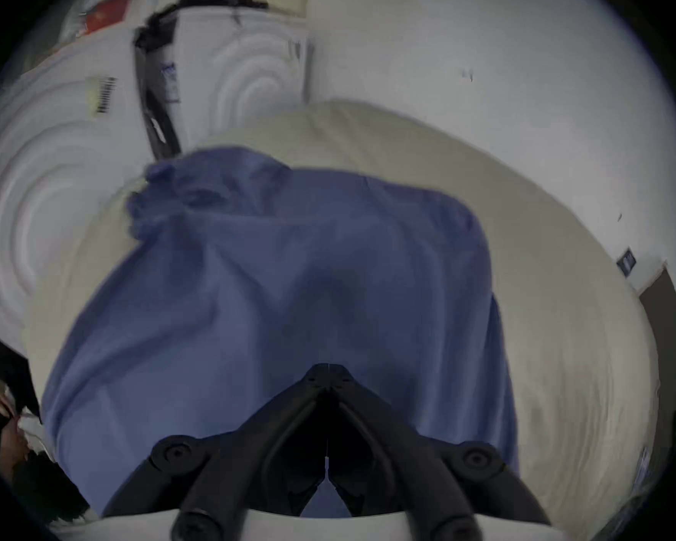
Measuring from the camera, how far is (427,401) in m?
0.114

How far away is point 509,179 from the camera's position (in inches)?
17.06

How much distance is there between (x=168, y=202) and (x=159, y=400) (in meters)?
0.196

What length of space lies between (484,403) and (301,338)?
0.464 feet

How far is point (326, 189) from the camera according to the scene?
0.736 feet

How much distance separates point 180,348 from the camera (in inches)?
4.48

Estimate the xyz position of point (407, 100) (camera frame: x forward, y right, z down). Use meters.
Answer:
(0.658, 0.279, -0.666)

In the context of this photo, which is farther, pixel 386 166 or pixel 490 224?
pixel 386 166

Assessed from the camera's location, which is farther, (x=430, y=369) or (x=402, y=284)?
(x=402, y=284)

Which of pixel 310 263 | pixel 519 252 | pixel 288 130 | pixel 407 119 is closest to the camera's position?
pixel 310 263

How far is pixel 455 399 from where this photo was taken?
11.6cm

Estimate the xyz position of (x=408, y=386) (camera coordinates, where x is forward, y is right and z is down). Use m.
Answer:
(0.121, 0.045, 0.073)

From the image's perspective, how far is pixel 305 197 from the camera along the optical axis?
0.211m

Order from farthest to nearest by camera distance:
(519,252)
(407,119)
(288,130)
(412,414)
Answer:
1. (407,119)
2. (288,130)
3. (519,252)
4. (412,414)

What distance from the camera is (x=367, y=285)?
161mm

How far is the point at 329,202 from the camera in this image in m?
0.210

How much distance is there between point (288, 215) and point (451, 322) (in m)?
0.165

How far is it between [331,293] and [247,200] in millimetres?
128

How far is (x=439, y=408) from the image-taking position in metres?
0.112

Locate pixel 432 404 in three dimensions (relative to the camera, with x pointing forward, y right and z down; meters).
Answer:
(0.114, 0.061, 0.085)

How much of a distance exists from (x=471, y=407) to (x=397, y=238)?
0.149 meters

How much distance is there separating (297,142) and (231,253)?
9.98 inches

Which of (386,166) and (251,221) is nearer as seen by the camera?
(251,221)
